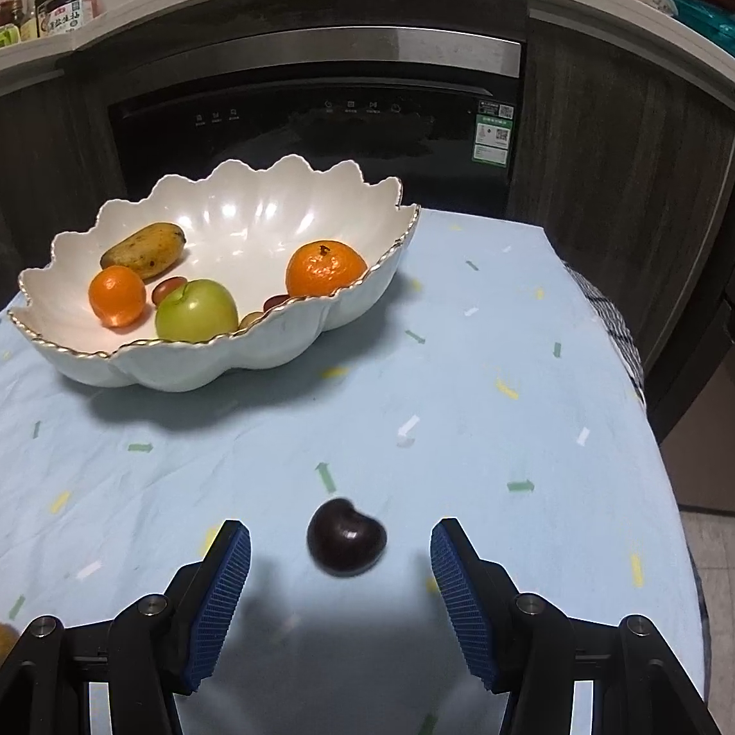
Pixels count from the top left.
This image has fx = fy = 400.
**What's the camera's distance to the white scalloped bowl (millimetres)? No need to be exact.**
322 mm.

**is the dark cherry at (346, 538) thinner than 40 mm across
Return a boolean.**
True

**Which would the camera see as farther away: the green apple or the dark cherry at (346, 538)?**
The green apple.

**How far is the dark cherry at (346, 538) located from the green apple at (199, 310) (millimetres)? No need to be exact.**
135 mm.

